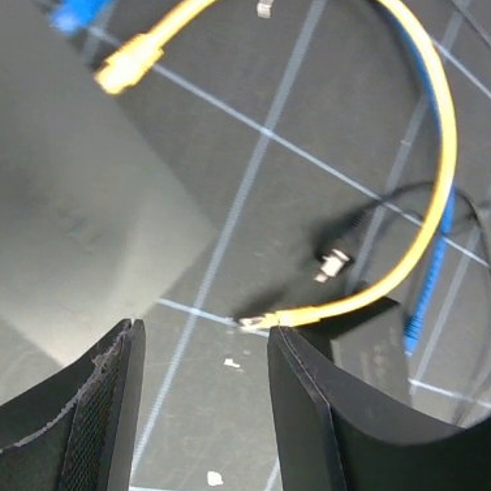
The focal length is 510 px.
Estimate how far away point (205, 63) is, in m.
0.261
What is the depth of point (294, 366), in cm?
10.7
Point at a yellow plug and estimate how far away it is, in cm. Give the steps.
Location: (126, 67)
Endpoints: (116, 52), (141, 76)
Size in the image = sqrt((141 - 116)**2 + (76 - 52)**2) = 35 px
Physical size ~ 1.5 cm
Depth = focal length * physical size / size in the image = 510 * 1.5 / 35 = 21.9 cm
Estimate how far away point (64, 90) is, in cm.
20.7
